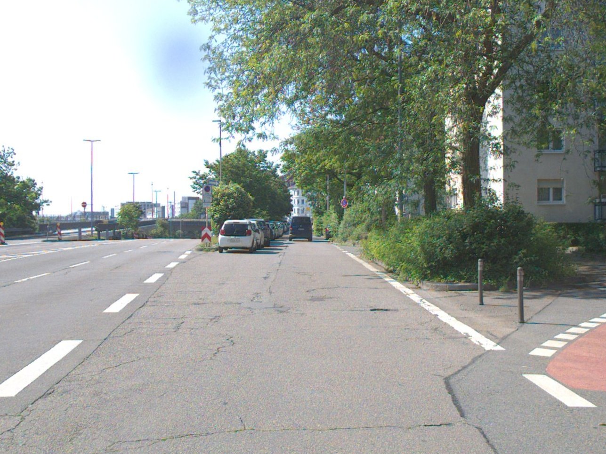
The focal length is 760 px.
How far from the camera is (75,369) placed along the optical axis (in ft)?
25.0

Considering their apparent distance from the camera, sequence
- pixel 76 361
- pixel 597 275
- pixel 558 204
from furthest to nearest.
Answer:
pixel 558 204, pixel 597 275, pixel 76 361

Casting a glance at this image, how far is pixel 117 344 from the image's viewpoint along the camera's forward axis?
913 cm

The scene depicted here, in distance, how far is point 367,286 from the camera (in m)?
17.3

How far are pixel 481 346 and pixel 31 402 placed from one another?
5240 millimetres

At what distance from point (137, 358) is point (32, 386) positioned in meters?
1.49

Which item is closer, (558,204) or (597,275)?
(597,275)

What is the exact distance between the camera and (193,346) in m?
9.02

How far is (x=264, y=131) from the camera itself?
79.2 feet

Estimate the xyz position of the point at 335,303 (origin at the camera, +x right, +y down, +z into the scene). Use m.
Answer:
(0.60, 1.33, 13.91)

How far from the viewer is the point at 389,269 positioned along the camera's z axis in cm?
2307

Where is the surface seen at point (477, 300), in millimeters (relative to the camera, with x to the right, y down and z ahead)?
(3300, 1336, 14342)

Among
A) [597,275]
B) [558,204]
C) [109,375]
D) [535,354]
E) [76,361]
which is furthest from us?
[558,204]

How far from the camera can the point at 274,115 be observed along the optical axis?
66.7 feet

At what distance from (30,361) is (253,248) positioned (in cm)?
2770

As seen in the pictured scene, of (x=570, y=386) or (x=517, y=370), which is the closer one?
(x=570, y=386)

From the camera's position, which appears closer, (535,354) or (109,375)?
(109,375)

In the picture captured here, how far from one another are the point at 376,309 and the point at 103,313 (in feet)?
14.8

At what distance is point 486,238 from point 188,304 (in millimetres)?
7790

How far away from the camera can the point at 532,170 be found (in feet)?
138

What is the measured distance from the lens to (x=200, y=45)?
21024 mm

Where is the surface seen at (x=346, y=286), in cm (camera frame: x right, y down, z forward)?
(99, 129, 1718)

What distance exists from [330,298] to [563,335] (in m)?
5.51
